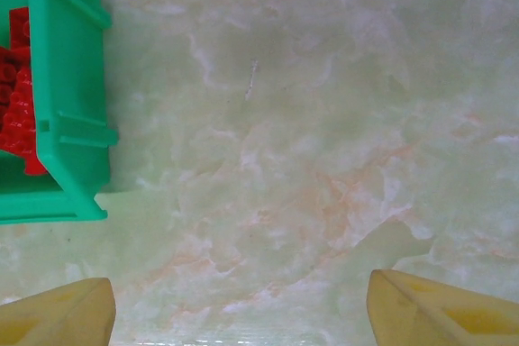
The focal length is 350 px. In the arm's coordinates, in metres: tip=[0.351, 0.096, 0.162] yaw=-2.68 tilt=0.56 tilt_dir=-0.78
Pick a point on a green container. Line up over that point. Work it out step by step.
Green container: pixel (69, 71)
Spot straight below the gripper: (283, 226)
Gap right in the picture: about -0.121 m
Gap up in the picture: about 0.100 m
Picture right, in the arm's axes = (cos(yaw), sin(yaw)) = (cos(-2.68), sin(-2.68)) = (-0.895, -0.445)
Picture up, in the arm's axes = (-sin(yaw), cos(yaw)) = (0.445, -0.895)
Move = gap right * picture right + gap up * picture up = -0.121 * (-0.895, -0.445) + 0.100 * (0.445, -0.895) = (0.153, -0.036) m
New position = tip + move = (0.351, 0.096) + (0.153, -0.036) = (0.504, 0.060) m
Distance to move = sqrt(0.153^2 + (-0.036)^2) = 0.157 m
Lined up before moving (within 0.02 m)? 0.157 >= 0.02, so no
